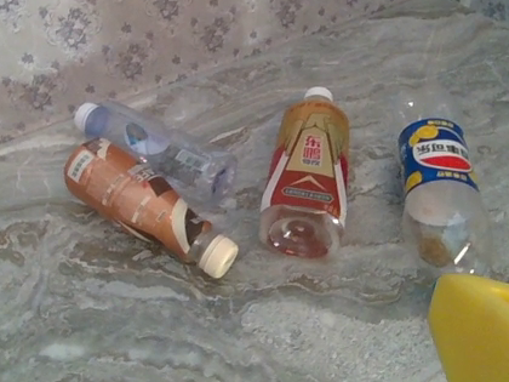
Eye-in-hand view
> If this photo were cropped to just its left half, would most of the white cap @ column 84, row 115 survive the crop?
yes
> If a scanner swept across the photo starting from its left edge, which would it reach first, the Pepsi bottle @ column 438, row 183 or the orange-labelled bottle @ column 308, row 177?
the orange-labelled bottle
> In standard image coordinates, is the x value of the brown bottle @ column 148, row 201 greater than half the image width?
no
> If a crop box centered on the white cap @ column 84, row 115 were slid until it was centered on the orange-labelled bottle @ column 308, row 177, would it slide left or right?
right
